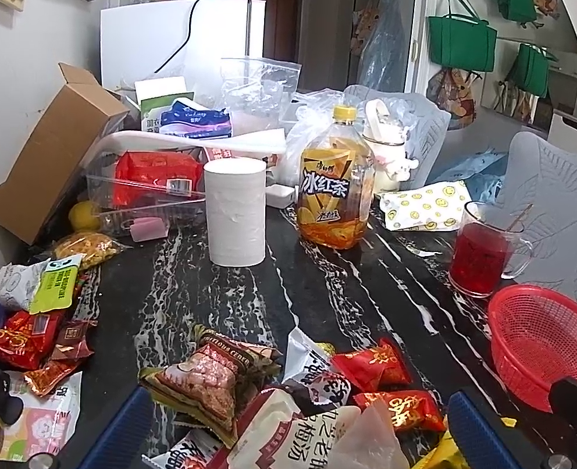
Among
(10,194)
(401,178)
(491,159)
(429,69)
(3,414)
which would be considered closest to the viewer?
(3,414)

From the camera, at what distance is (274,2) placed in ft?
10.87

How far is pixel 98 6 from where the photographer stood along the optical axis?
39.74 inches

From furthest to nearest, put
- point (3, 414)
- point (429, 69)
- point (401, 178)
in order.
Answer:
point (429, 69)
point (401, 178)
point (3, 414)

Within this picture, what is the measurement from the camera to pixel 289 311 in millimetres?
389

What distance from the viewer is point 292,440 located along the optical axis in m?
0.20

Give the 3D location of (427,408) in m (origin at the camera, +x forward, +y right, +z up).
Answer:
(0.250, 0.114, -0.139)

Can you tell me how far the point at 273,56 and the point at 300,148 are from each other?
352.1 centimetres

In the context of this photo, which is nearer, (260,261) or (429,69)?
(260,261)

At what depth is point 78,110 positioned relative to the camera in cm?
40.1

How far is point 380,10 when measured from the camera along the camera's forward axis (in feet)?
6.58

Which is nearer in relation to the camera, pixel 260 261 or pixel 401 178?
pixel 260 261

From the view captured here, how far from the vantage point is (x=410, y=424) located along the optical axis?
0.792ft

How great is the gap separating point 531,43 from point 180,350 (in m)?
2.73

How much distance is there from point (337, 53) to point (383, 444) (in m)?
3.31

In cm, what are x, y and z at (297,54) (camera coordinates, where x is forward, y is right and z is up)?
(361.8, 8.8, 201.1)

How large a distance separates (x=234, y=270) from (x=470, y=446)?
0.39 meters

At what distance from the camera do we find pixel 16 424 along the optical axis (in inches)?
8.46

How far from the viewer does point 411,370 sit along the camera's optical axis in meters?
0.32

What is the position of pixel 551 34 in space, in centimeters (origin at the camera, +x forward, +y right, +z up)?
(177.8, 186.6, 156.0)

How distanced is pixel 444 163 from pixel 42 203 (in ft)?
7.31

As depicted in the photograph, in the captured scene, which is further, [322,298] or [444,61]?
[444,61]

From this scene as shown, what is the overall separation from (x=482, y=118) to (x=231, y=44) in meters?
1.80
